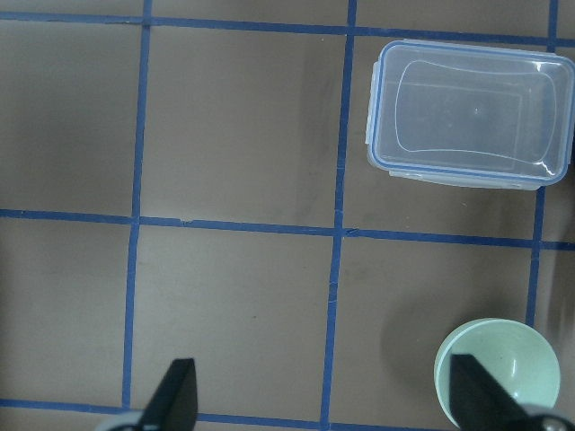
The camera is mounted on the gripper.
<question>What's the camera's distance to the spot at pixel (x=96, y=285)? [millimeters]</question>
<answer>507 mm</answer>
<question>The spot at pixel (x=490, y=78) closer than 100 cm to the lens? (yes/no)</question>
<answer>yes</answer>
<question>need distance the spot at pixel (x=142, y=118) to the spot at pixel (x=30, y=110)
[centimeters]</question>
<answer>13.8 cm</answer>
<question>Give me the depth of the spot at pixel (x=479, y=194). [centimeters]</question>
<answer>49.5 cm</answer>
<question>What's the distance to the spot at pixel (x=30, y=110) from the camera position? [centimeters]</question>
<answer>50.1 cm</answer>
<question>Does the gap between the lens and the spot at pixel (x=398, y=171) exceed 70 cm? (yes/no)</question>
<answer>no</answer>
